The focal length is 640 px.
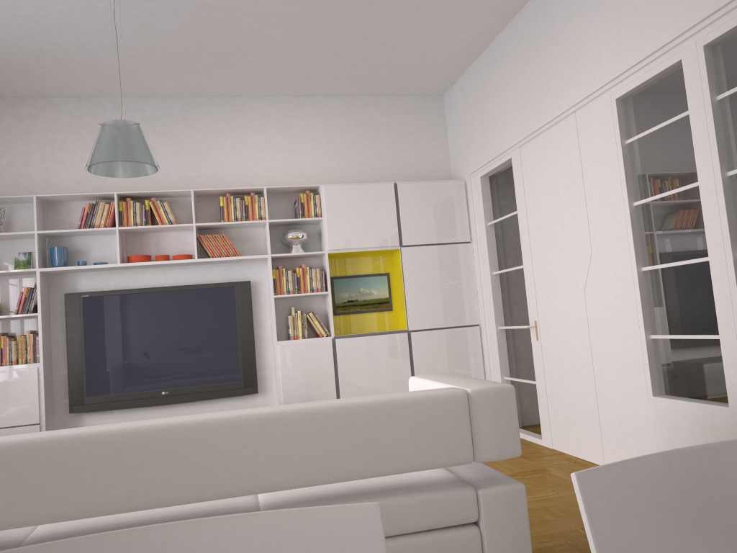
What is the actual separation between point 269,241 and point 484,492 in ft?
13.5

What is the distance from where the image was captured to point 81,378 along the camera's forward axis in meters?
5.71

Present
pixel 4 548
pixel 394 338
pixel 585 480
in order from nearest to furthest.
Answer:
pixel 585 480, pixel 4 548, pixel 394 338

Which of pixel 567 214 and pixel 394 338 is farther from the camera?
pixel 394 338

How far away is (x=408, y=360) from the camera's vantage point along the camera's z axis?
615 centimetres

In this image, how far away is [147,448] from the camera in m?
2.02

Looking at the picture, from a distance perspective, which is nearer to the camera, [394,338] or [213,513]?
[213,513]

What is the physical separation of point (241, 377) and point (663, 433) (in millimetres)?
3702

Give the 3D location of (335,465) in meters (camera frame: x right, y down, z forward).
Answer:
(-0.11, 0.68, 2.14)

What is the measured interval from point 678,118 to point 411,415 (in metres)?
2.43

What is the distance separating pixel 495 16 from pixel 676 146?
2.24 m

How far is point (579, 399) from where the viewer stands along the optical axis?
4638 mm

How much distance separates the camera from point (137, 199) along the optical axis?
6.06 m

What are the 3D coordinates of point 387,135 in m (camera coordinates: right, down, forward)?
(0.20, -1.35, 6.77)

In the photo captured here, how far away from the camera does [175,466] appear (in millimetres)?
2031

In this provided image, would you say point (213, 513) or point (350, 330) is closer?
point (213, 513)

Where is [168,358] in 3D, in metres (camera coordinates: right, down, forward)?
(-1.85, 0.88, 5.89)

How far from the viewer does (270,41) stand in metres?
5.29

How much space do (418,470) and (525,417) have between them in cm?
426

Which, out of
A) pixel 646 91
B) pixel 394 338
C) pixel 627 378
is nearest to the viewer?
pixel 646 91

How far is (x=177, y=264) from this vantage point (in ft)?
19.4

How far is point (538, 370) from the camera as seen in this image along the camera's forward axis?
17.0ft

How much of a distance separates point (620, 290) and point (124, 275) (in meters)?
4.32
